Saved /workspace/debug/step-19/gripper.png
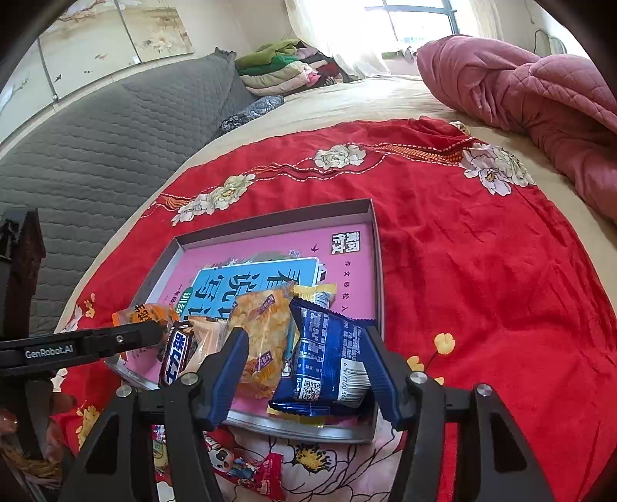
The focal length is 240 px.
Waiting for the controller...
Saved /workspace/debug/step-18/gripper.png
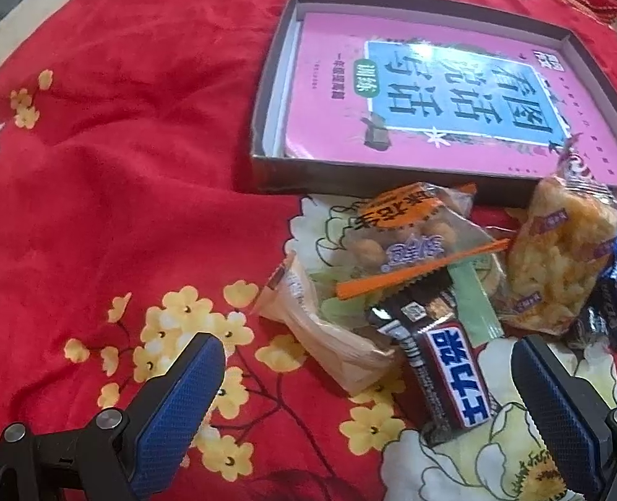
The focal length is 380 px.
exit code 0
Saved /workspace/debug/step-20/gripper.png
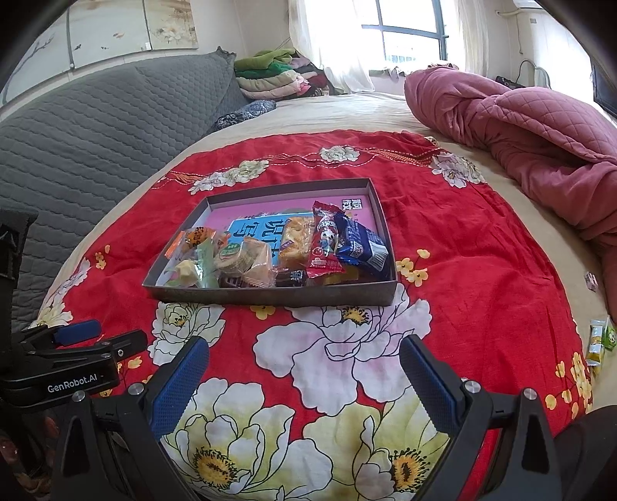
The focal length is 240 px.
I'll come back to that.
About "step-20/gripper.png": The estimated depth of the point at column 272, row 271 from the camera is 25cm.
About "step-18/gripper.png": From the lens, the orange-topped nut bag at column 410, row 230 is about 16cm away.
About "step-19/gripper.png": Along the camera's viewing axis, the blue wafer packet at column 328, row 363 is 13cm out.
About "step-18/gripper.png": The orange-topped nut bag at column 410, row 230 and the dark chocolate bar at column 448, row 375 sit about 7cm from each other.
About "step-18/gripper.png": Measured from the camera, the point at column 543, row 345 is 9cm away.
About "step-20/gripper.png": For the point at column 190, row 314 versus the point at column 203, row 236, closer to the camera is the point at column 190, row 314.
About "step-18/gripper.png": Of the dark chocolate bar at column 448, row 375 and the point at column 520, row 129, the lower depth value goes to the dark chocolate bar at column 448, row 375.
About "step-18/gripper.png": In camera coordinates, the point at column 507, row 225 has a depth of 21cm.
